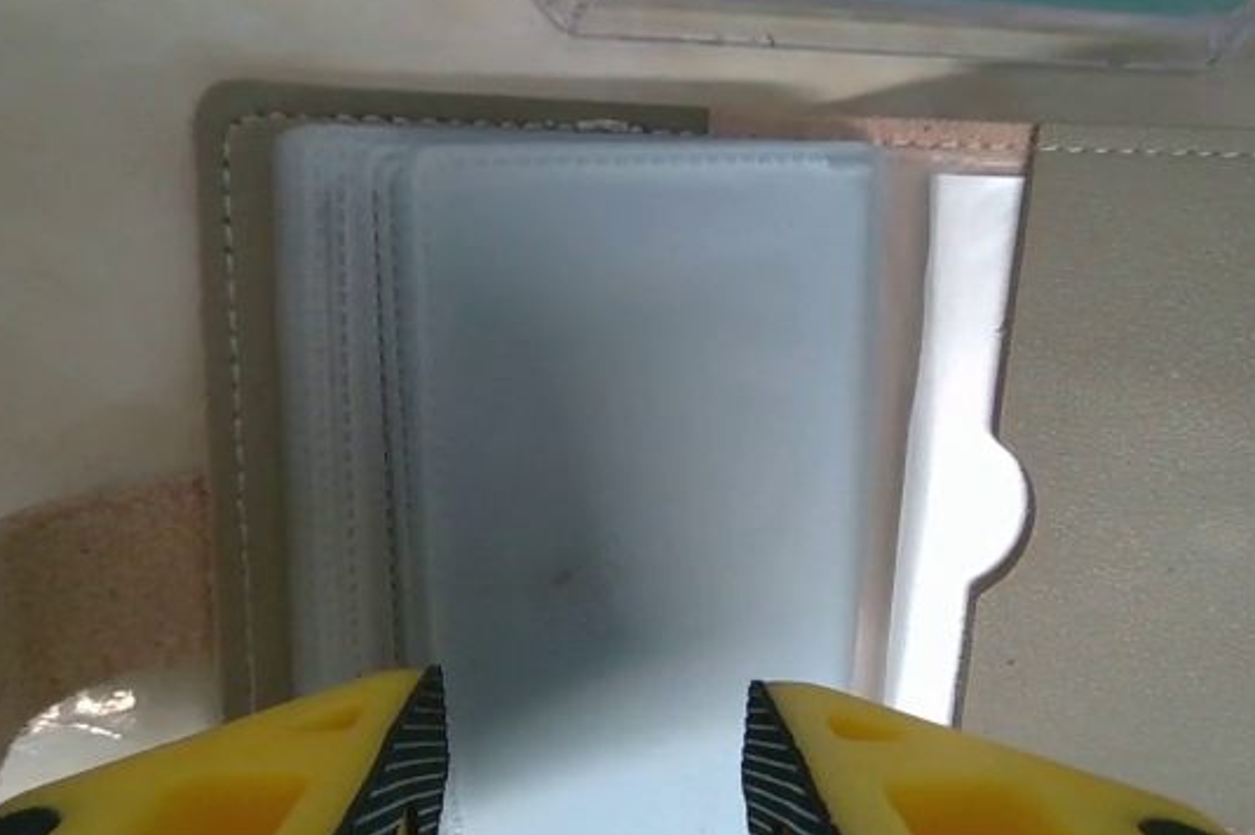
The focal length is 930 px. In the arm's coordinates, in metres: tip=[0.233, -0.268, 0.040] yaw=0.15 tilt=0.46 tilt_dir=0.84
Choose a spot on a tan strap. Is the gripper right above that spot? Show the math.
Tan strap: at (43, 566)
Where the gripper would land: (558, 668)
Offset right in the picture ≈ -0.053 m
Offset up in the picture ≈ 0.014 m
Picture right, in the arm's axes = (cos(yaw), sin(yaw)) = (cos(0.15), sin(0.15)) = (0.989, 0.149)
Picture up, in the arm's axes = (-sin(yaw), cos(yaw)) = (-0.149, 0.989)
Move = offset right × picture right + offset up × picture up = -0.053 × (0.989, 0.149) + 0.014 × (-0.149, 0.989) = (-0.055, 0.006) m
Target = tip + move = (0.233, -0.268) + (-0.055, 0.006) = (0.178, -0.262) m
Distance to move = √((-0.055)² + 0.006²) = 0.055 m
Lined up (within 0.02 m)? 0.055 ≥ 0.02, so no
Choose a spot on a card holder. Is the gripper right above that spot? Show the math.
Card holder: at (629, 472)
Where the gripper would land: (558, 668)
Offset right in the picture ≈ 0.008 m
Offset up in the picture ≈ 0.022 m
Picture right, in the arm's axes = (cos(yaw), sin(yaw)) = (cos(0.15), sin(0.15)) = (0.989, 0.149)
Picture up, in the arm's axes = (-sin(yaw), cos(yaw)) = (-0.149, 0.989)
Move = offset right × picture right + offset up × picture up = 0.008 × (0.989, 0.149) + 0.022 × (-0.149, 0.989) = (0.005, 0.023) m
Target = tip + move = (0.233, -0.268) + (0.005, 0.023) = (0.238, -0.245) m
Distance to move = √(0.005² + 0.023²) = 0.024 m
Lined up (within 0.02 m)? 0.024 ≥ 0.02, so no
